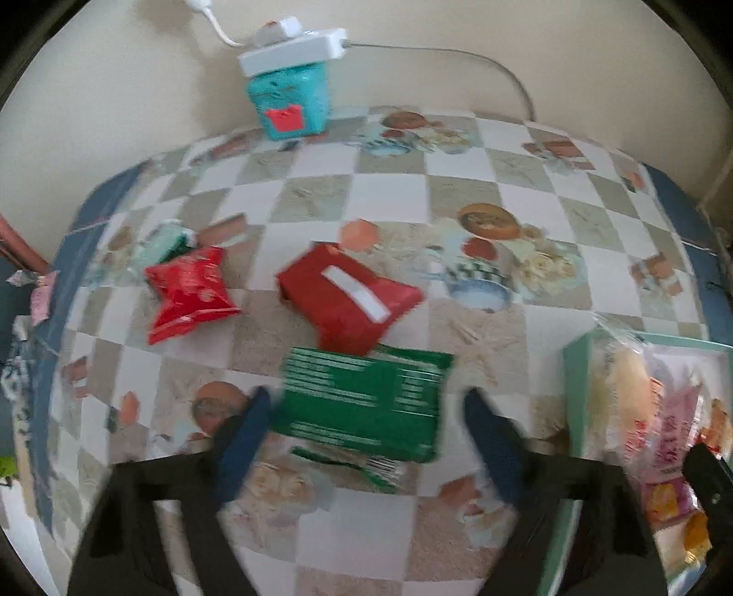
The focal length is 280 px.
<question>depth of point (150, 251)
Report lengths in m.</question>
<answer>around 0.195m</answer>
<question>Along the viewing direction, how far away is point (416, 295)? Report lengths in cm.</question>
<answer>around 14.8cm</answer>
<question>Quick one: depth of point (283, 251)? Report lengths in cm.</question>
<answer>around 20.6cm</answer>
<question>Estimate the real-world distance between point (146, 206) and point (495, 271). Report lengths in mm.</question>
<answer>around 411mm</answer>
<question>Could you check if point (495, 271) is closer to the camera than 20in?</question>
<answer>yes</answer>
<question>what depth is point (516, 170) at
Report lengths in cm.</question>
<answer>around 22.3cm</answer>
